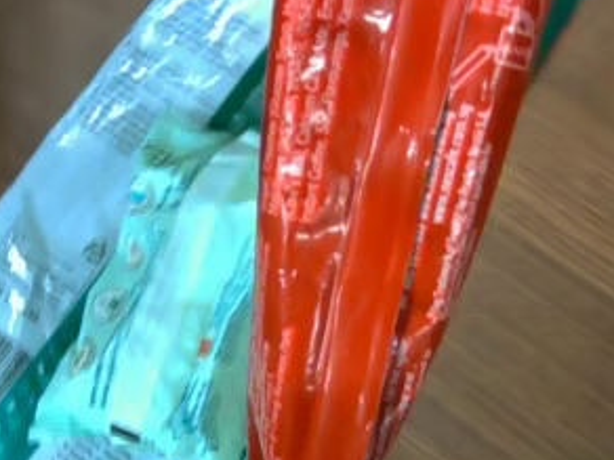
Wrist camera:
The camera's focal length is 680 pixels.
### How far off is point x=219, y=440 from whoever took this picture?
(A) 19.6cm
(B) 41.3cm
A

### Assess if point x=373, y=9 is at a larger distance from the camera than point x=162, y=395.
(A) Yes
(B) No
B

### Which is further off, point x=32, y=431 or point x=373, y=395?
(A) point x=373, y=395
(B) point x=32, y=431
B

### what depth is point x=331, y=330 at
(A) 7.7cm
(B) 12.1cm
A

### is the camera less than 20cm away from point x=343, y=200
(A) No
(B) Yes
B

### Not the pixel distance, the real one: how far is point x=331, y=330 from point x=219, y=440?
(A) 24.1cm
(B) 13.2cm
B

